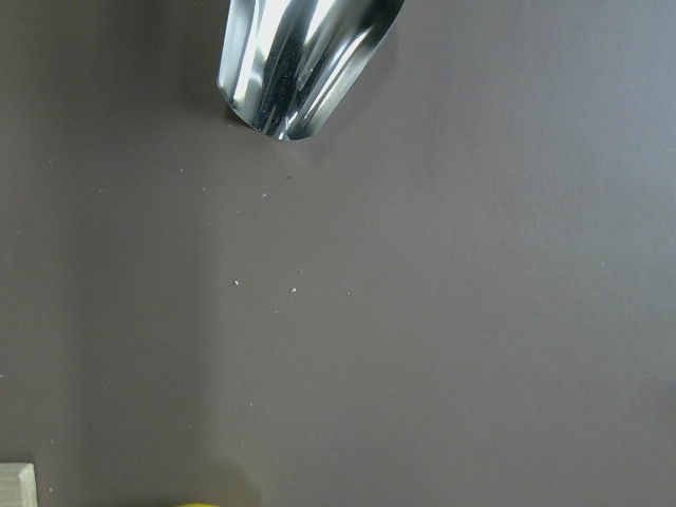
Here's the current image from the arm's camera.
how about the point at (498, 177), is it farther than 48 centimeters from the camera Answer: No
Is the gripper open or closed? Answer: Can't tell from this view
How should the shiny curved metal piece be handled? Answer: Grip it gently but firmly by its sides, since its smooth surface may be slippery and its rim may be thin.
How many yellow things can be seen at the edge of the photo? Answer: There is one, just peeking in at the bottom edge.
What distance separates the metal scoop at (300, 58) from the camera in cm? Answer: 29.8 centimeters
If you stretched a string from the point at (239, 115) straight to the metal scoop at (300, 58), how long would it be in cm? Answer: 5.2 centimeters
